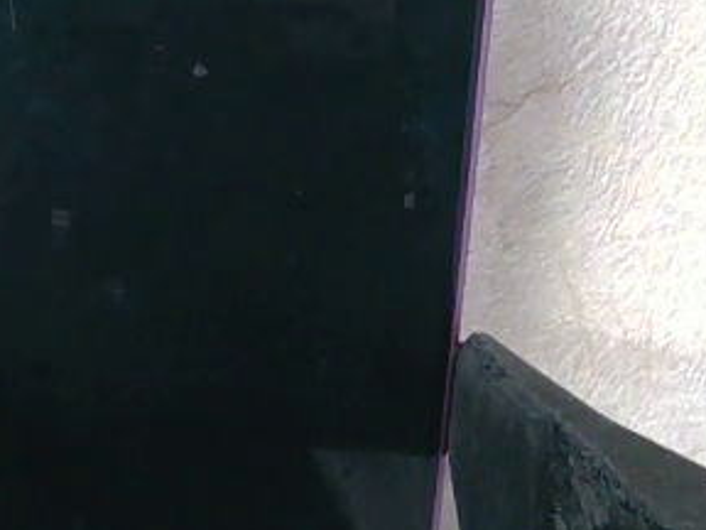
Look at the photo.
So which is further, the spot at 616,491 or the spot at 30,514?
=> spot at 30,514
is the spot at 351,253 more distant from the lens than the spot at 658,187
True or false?
=> false
How long would a straight line from the spot at 658,187 to the spot at 30,514 be in cm? Round it.
=> 10
Looking at this photo, what's the depth of the spot at 417,357 in cm? Round it.
=> 14
